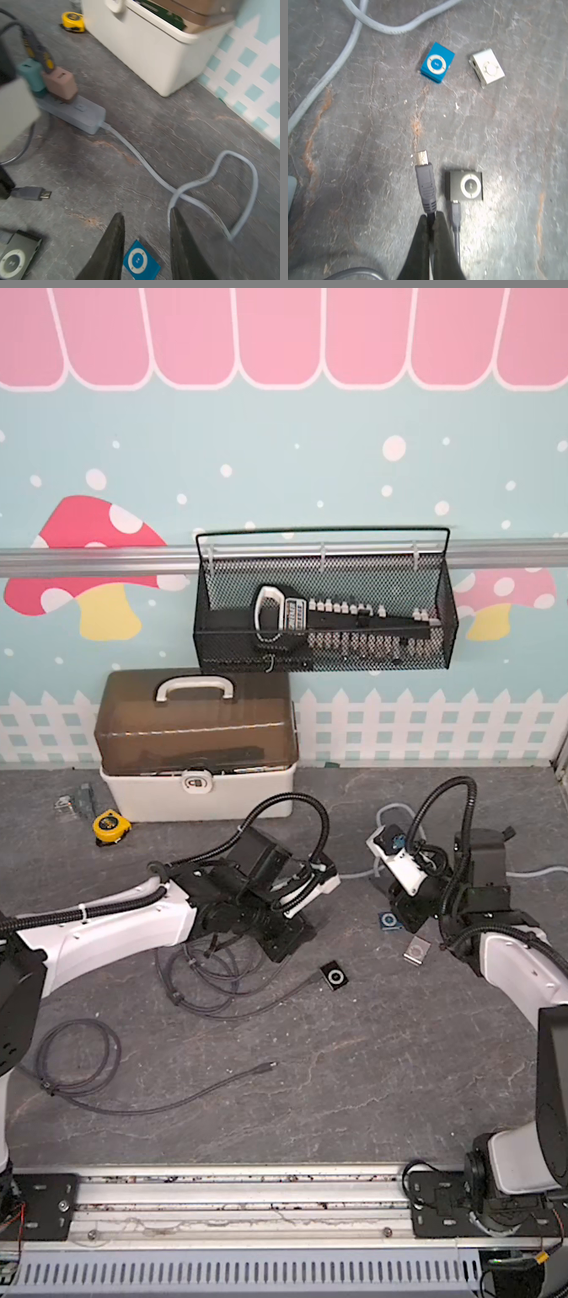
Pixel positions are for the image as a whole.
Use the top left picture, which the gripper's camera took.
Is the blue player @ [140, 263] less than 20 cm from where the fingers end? yes
